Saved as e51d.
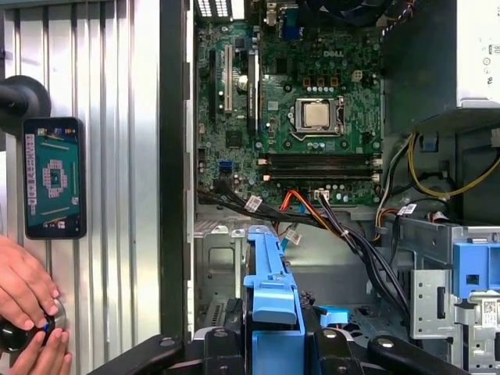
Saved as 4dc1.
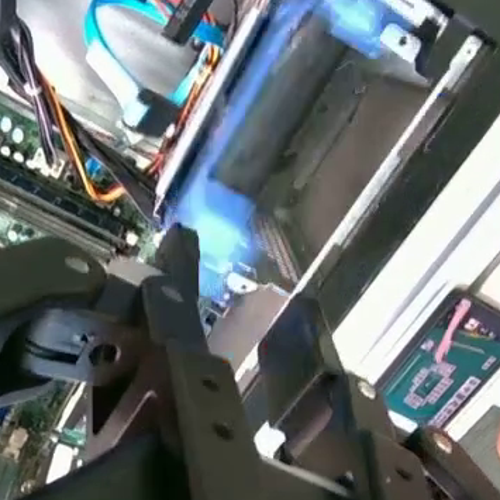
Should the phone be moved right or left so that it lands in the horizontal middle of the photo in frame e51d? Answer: Right.
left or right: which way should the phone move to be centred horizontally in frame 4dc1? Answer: Left.
